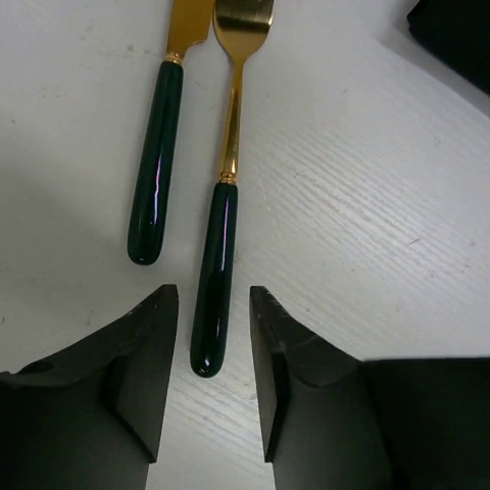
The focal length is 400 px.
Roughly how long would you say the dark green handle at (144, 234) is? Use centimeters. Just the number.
8.0
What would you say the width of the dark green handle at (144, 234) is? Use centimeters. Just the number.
1.2
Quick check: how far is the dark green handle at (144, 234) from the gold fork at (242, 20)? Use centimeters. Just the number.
9.5
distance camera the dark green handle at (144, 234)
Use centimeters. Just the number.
16.1
